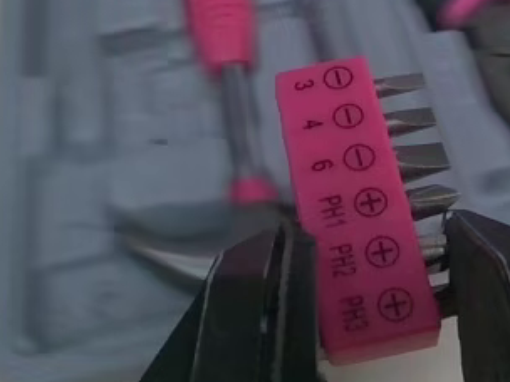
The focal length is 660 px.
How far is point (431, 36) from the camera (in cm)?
20.3
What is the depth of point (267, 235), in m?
0.086
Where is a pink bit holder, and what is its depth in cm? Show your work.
Position in the image: (353, 205)
Edges: (326, 62), (385, 356)
Apparent size = sqrt((385 - 326)^2 + (356 - 62)^2) = 300 px
Real size: about 4.9 cm
Depth = focal length * real size / apparent size = 660 * 4.9 / 300 = 10.8 cm
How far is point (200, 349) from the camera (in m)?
0.066
